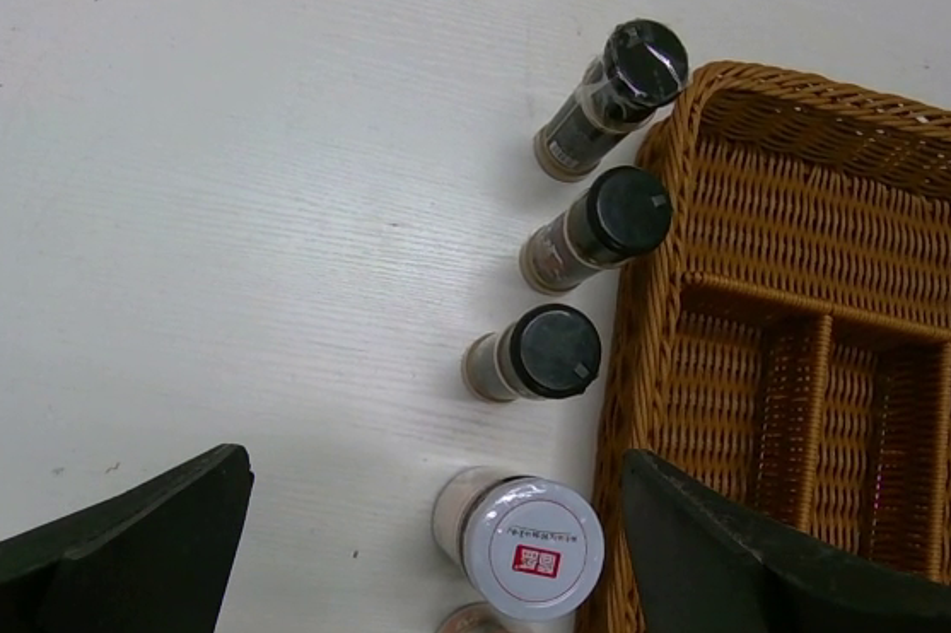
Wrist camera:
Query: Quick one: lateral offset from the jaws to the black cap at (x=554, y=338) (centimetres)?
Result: The sideways correction needed to align the end effector with the black cap at (x=554, y=338) is 4.6cm to the right.
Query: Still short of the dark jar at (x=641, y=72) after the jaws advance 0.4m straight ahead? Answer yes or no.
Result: No.
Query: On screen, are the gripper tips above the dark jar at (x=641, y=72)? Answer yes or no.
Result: No.
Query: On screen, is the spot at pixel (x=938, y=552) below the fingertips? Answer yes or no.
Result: Yes.
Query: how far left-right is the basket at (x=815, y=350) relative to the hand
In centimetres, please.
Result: Laterally, the basket at (x=815, y=350) lies away from the gripper tips by 20.3cm to the right.
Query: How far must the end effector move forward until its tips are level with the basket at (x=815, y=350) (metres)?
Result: In the pointing direction, the distance still to close between the jaws and the basket at (x=815, y=350) is 0.169m.
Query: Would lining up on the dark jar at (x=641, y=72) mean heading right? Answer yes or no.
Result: Yes.
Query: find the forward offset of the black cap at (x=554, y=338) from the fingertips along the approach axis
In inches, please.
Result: To be level with the black cap at (x=554, y=338), the gripper must still advance 4.4in.
